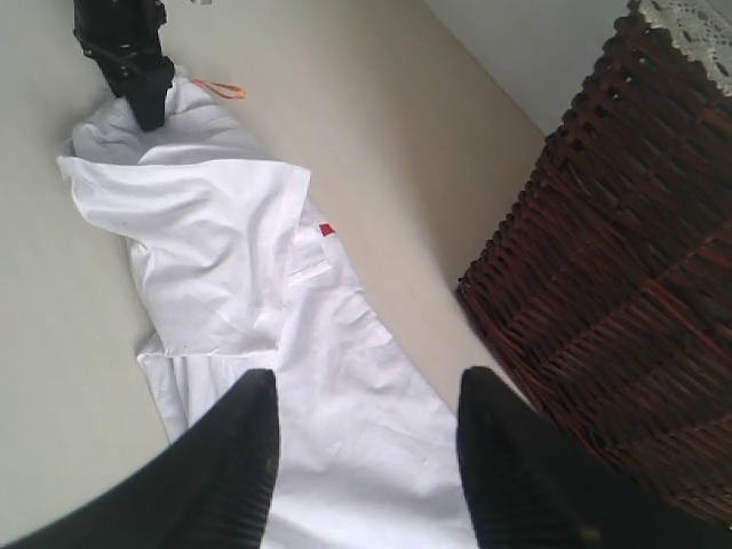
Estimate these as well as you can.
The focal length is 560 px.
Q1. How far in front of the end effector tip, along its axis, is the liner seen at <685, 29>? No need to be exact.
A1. ~19 centimetres

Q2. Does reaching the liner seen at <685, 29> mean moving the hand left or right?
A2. right

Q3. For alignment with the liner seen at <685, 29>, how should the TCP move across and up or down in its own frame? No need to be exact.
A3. right 16 centimetres and up 8 centimetres

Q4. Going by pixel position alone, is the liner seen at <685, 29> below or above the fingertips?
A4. above

